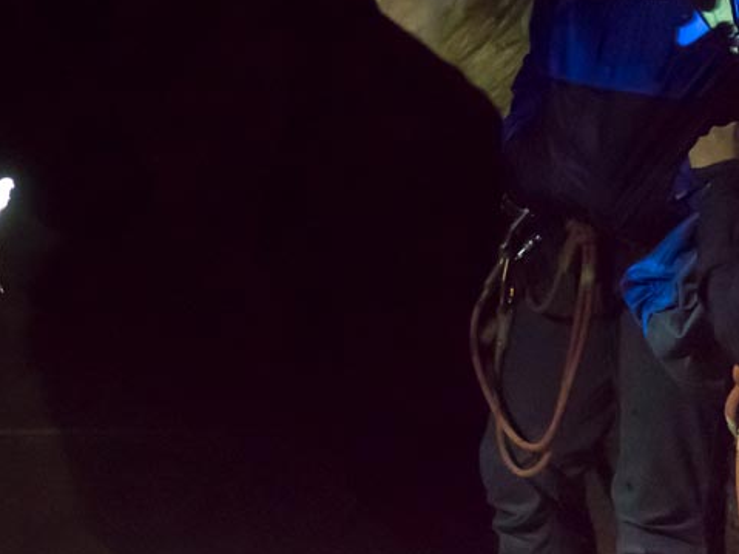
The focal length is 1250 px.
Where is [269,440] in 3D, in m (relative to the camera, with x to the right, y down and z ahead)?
(-0.44, 0.70, 5.44)

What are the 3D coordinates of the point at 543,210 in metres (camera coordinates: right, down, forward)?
(0.49, -0.19, 3.54)

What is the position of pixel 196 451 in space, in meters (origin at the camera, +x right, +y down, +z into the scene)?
(-0.73, 0.73, 5.28)

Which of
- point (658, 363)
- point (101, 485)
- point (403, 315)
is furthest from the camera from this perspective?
point (403, 315)

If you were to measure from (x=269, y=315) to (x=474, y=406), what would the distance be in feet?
3.42

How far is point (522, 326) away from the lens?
12.1ft

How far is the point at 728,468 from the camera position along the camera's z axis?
3.49m

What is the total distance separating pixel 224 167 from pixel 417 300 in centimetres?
117

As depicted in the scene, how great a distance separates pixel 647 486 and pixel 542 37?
122 cm

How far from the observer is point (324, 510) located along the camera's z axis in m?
5.04

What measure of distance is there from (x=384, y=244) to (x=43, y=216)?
164cm

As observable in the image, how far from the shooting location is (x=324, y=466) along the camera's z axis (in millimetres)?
5319

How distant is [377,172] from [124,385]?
1.57 metres

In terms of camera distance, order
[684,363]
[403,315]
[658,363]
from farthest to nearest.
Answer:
1. [403,315]
2. [658,363]
3. [684,363]

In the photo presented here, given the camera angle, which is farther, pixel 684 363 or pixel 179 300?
pixel 179 300

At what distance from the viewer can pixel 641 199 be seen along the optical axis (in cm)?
327

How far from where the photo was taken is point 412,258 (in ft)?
20.2

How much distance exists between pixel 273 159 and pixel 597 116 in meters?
2.77

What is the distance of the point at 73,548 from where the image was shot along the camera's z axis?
465cm

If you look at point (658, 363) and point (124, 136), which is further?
point (124, 136)

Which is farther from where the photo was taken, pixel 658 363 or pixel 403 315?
pixel 403 315

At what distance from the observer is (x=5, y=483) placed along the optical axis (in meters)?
4.96

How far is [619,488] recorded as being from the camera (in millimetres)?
3432
